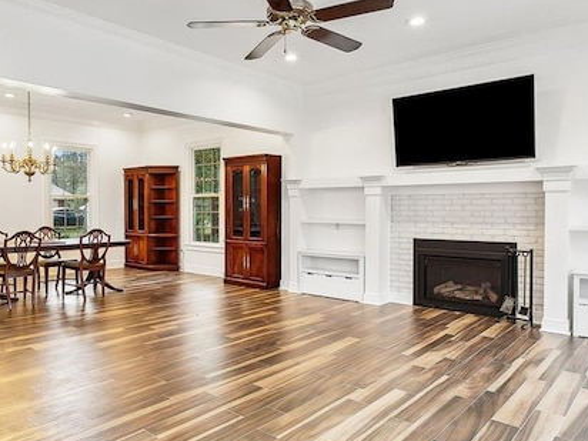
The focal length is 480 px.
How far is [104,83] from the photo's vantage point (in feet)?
14.7

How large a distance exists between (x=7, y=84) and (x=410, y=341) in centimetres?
428

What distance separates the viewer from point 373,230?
6378mm

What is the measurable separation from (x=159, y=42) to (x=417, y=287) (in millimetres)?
4263

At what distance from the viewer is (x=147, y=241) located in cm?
927

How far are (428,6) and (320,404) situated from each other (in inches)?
140

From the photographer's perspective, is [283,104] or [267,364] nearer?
[267,364]

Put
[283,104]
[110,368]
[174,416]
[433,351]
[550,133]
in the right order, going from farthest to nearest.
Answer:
1. [283,104]
2. [550,133]
3. [433,351]
4. [110,368]
5. [174,416]

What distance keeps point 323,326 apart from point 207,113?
9.17ft

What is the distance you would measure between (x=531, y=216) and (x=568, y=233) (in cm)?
51

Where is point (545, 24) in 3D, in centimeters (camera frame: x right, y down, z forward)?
(248, -195, 508)

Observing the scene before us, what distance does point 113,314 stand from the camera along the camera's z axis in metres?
5.38

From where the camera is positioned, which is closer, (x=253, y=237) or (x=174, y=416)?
(x=174, y=416)

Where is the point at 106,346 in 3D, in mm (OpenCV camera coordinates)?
(-1696, 1134, 4153)

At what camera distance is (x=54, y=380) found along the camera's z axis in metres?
3.30

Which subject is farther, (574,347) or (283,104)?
(283,104)

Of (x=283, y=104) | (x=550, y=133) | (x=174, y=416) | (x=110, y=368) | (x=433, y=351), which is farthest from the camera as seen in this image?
(x=283, y=104)

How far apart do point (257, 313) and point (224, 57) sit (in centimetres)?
305

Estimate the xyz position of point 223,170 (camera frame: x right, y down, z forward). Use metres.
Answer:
(-1.30, -0.91, 8.61)

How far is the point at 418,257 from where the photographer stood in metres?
6.27

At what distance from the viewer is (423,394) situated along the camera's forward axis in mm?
3313

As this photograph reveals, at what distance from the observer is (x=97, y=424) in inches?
105

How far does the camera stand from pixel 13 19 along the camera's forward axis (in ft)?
12.5
